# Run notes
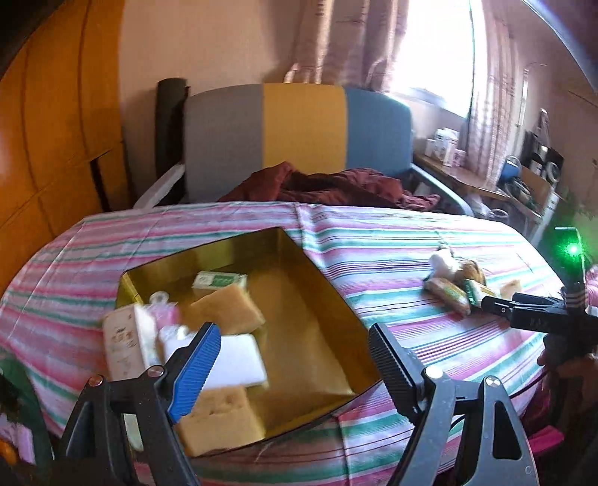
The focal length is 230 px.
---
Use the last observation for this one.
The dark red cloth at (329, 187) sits six hundred fifty-five millimetres from the camera.
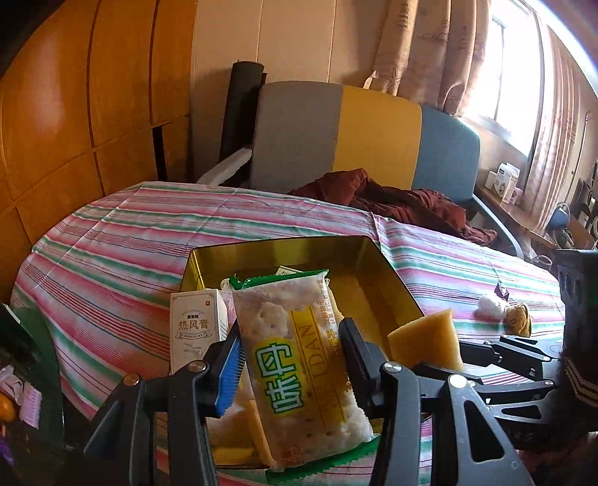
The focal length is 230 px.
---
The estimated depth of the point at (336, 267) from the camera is three hundred seventy-two millimetres.
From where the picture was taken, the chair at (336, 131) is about eight hundred seventy millimetres away.
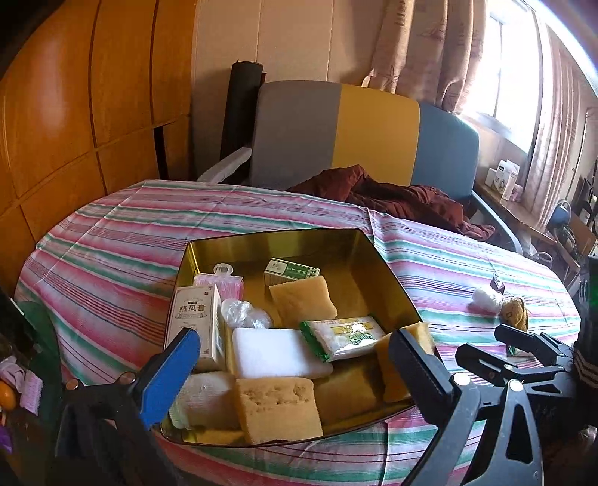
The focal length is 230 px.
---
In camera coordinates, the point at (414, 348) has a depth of eighty-six millimetres.
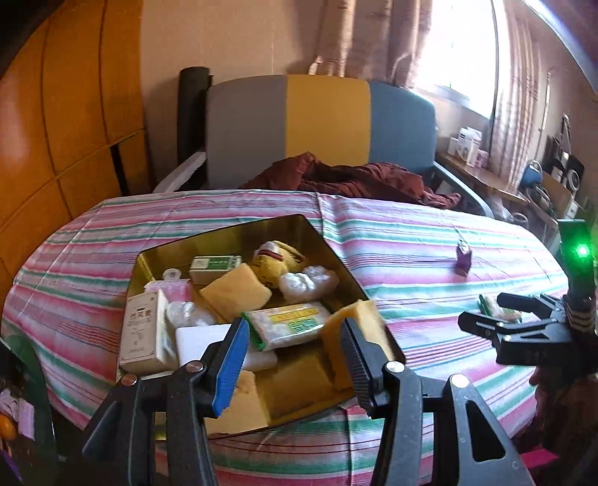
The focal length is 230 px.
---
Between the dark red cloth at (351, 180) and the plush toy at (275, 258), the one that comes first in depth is the plush toy.
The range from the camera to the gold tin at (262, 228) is three hundred fifty-nine millimetres.
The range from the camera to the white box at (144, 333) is one hundred ninety-five millimetres.
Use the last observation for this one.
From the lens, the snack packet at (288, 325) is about two hundred twenty-eight millimetres away.
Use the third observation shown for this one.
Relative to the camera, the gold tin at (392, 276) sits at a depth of two hundred eighty-two millimetres.
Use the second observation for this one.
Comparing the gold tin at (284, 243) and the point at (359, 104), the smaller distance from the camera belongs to the gold tin at (284, 243).
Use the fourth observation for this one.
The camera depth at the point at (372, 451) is one hundred fifty-seven millimetres.
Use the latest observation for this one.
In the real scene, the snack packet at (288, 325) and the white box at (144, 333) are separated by one hundred fifty-four millimetres, point to point.
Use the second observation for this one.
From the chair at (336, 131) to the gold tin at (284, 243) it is seven hundred eighty-two millimetres.
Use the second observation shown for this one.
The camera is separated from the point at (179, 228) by four hundred twenty-nine millimetres.
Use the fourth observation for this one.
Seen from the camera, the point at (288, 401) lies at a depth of two hundred three millimetres.
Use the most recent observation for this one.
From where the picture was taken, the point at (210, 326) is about two hundred twenty-two millimetres away.
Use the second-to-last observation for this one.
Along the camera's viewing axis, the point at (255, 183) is one thousand fifty-seven millimetres out.
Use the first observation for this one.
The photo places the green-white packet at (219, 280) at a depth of three hundred three millimetres.
